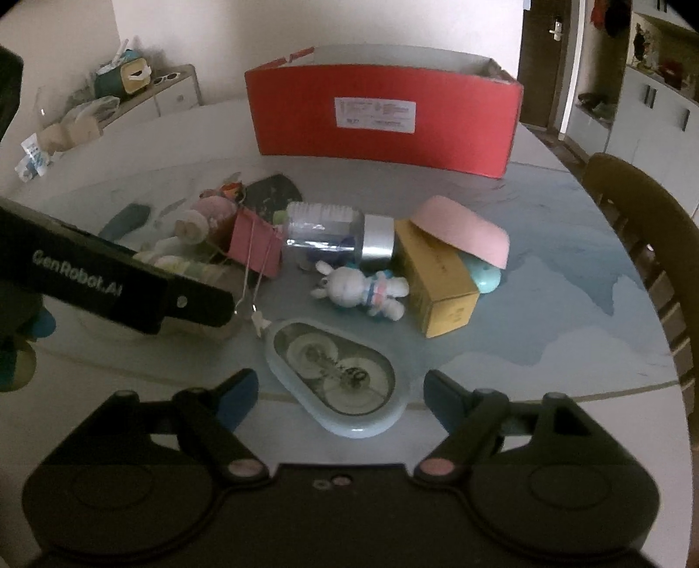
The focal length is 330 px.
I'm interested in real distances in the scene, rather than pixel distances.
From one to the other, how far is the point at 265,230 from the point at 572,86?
3.082 metres

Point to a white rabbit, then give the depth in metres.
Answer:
(363,291), 0.188 metres

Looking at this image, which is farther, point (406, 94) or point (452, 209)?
point (406, 94)

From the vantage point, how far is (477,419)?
0.250 feet

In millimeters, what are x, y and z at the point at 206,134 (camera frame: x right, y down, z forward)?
(-219, -264, 444)

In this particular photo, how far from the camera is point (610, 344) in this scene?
0.548 feet

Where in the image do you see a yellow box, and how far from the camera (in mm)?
(437, 280), 172 mm

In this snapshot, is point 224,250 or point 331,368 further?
point 224,250

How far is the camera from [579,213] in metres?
0.264

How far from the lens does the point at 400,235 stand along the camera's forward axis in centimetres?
19.5

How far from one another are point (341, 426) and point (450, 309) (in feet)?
0.275

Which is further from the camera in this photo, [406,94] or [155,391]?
[406,94]

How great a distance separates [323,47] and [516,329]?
1.571ft

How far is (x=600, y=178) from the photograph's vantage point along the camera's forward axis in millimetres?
358

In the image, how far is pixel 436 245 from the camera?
189 millimetres

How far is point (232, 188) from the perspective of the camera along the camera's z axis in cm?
29.0

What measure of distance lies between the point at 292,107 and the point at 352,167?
9.2 centimetres

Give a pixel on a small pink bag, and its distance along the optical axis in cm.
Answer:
[258, 240], 19.5 cm

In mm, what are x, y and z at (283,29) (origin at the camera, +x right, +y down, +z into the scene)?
(-219, -994, 883)

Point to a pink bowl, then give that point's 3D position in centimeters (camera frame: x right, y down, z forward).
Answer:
(463, 236), at (7.3, -3.7, 18.5)

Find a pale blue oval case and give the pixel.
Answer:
(337, 376)

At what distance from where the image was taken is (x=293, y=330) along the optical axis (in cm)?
17.6
